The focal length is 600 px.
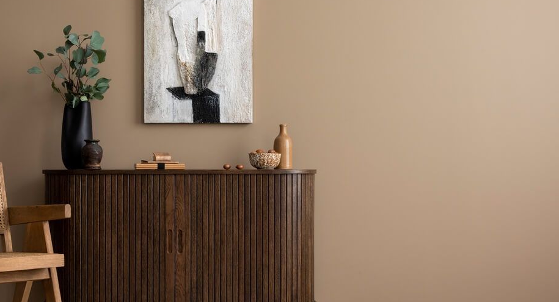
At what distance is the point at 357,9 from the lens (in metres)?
3.07

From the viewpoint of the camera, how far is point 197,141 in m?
3.03

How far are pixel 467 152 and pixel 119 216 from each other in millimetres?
1735

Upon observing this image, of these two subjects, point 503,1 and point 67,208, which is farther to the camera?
point 503,1

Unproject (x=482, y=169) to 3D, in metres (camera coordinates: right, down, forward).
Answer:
(1.03, 0.10, 3.04)

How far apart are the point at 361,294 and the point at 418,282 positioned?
0.29 metres

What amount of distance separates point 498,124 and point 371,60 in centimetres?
72

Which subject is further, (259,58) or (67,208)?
(259,58)

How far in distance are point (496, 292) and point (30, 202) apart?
94.9 inches

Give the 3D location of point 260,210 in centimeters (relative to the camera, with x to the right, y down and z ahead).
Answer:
(-8, 27, 265)

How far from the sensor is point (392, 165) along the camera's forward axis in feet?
9.96

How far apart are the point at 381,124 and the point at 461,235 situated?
27.3 inches

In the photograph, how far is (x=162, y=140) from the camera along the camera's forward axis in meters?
3.03

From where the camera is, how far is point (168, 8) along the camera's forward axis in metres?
3.04

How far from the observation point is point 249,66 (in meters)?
3.04

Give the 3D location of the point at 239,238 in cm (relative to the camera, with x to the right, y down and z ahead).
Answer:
(-18, 39, 264)

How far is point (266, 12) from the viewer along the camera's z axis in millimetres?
3072

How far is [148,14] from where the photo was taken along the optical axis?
3.04 metres

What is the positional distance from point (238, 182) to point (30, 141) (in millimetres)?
1169

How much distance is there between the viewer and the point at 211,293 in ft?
8.62
